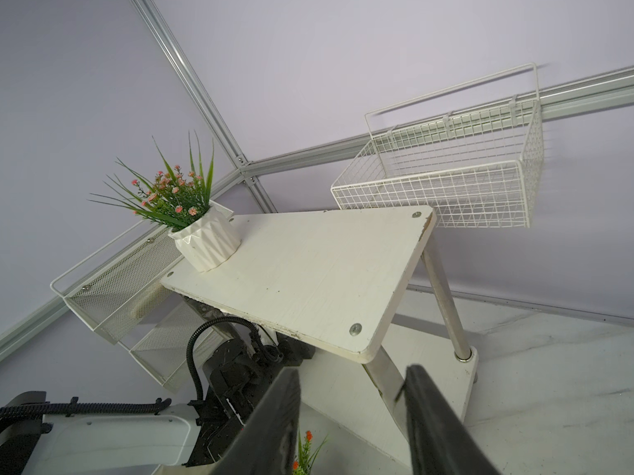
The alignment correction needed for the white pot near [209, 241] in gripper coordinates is 237 millimetres left and 144 millimetres down.
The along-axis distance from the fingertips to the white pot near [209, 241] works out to 337 millimetres.
